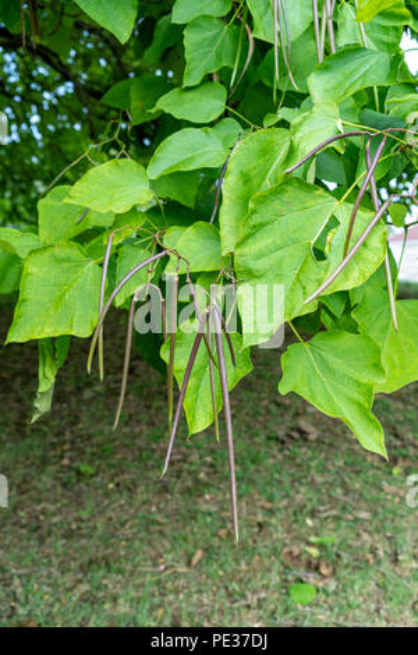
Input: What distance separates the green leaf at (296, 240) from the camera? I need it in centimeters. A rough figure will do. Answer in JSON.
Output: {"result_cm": 119}
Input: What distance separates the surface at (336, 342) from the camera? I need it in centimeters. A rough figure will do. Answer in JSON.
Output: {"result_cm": 140}
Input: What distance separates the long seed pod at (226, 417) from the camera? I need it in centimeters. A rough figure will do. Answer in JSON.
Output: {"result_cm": 120}
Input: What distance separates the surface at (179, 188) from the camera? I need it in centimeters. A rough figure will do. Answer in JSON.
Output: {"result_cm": 150}
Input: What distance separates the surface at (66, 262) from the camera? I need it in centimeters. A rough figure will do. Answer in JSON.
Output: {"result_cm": 140}
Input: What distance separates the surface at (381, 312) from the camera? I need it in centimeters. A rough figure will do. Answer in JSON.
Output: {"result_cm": 147}
